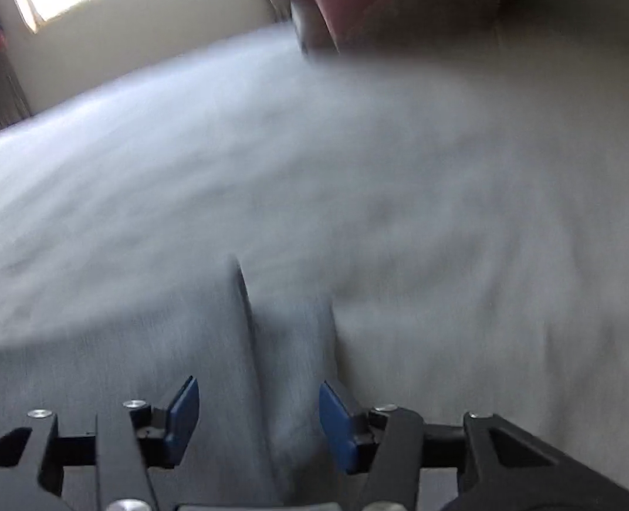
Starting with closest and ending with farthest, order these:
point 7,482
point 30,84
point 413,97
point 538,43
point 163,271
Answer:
point 7,482 → point 163,271 → point 413,97 → point 538,43 → point 30,84

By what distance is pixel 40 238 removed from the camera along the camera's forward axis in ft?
1.37

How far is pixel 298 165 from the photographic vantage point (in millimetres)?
395

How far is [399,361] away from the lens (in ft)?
0.65

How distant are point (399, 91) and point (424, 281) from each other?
34.4 centimetres

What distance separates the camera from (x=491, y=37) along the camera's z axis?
65.1 cm

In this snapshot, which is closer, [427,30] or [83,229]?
[83,229]

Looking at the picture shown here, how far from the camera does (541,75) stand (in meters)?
0.46

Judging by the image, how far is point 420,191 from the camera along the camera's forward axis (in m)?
0.32

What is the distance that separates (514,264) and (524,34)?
0.60 m

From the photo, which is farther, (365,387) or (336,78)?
(336,78)

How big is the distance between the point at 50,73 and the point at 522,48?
2.42 m

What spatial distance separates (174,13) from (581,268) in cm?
231.8

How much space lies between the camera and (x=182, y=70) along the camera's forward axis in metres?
1.09

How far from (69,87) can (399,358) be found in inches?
100.52

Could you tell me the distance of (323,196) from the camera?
34.0 cm

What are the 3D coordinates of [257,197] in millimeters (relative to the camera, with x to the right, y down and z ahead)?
(-48, -49, 362)

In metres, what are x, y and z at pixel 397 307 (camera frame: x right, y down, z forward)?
(0.045, 0.027, 0.230)

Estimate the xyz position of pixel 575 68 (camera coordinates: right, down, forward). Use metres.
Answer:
(0.344, -0.242, 0.450)

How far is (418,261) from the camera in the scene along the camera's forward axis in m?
0.26

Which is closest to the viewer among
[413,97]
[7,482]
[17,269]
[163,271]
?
[7,482]

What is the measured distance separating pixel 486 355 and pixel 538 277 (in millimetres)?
66

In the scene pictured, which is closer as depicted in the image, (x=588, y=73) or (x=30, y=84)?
(x=588, y=73)
